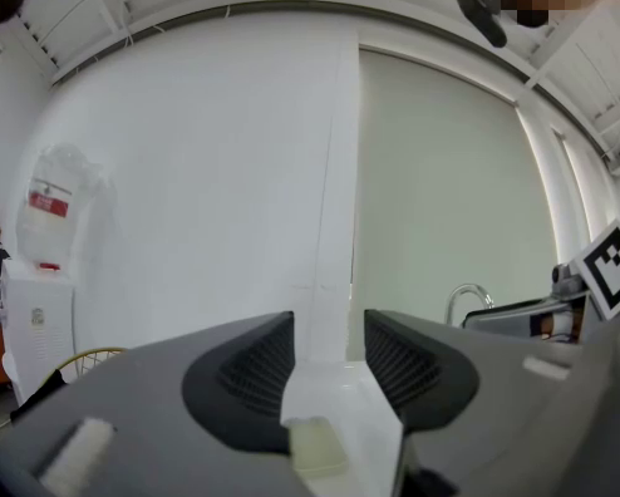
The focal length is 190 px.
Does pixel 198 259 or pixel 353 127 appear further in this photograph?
pixel 353 127

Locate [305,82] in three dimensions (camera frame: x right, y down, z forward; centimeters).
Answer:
(-3.4, -66.3, 59.2)

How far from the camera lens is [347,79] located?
1.958ft

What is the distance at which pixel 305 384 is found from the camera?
0.40m

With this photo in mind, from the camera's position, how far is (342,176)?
20.88 inches

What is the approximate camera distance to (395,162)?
27.85 inches

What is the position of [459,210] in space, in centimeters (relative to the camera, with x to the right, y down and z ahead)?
(66.8, -15.6, 68.1)

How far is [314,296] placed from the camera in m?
0.48

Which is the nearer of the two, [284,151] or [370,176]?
[284,151]

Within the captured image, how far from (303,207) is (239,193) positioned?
192mm

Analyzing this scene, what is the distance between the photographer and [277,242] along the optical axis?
1.646ft

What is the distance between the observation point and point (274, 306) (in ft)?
1.57

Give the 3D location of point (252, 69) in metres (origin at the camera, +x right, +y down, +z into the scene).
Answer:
(-0.276, -0.767, 0.605)

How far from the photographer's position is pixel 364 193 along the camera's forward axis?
2.253 feet

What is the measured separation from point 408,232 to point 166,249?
0.82 m

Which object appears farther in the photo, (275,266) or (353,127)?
(353,127)

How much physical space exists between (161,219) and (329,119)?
63.7 cm

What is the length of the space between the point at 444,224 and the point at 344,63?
86.9 cm

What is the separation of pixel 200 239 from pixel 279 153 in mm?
343

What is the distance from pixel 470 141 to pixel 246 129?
114.9cm

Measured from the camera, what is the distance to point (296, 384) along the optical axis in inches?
15.83

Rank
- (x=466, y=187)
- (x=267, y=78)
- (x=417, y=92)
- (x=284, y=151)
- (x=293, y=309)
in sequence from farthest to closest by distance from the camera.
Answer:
1. (x=417, y=92)
2. (x=466, y=187)
3. (x=267, y=78)
4. (x=284, y=151)
5. (x=293, y=309)

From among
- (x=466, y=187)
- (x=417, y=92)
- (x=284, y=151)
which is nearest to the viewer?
(x=284, y=151)
